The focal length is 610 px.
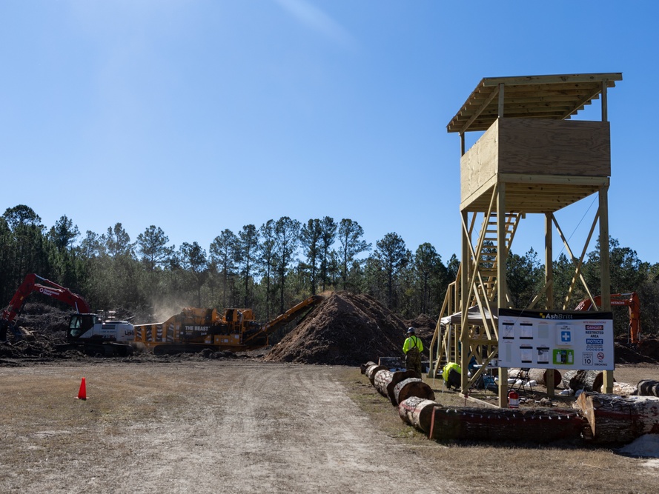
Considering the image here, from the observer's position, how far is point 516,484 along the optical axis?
8181mm

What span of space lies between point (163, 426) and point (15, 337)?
33786 millimetres

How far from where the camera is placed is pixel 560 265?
70.1m

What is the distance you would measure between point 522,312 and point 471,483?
7.12m

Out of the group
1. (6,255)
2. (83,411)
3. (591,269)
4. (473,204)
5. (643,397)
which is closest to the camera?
(643,397)

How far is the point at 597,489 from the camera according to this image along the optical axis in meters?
7.94

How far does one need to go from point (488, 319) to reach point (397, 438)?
7308 millimetres

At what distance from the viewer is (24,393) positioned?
1701cm

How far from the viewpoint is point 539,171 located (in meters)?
15.2

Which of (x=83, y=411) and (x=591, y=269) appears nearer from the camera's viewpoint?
(x=83, y=411)

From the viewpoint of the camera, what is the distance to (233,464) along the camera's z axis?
9.24 meters

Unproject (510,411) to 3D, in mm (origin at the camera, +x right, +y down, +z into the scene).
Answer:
(3374, 3070, 11431)

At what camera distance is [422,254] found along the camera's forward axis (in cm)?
7907

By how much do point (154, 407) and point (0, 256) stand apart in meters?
71.1

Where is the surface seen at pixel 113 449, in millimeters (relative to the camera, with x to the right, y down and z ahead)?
(-3525, 3309, 9982)

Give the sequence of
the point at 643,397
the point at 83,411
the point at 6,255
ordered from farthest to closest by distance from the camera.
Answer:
the point at 6,255
the point at 83,411
the point at 643,397

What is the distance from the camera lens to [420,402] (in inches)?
488

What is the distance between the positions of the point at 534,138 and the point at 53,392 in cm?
1473

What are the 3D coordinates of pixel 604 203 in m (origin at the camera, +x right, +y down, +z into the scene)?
(6.92, -1.10, 15.43)

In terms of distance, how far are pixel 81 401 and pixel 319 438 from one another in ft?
23.9

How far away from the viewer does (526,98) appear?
17.0 m

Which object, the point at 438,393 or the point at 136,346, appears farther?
the point at 136,346

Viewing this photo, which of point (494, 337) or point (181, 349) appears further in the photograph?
point (181, 349)
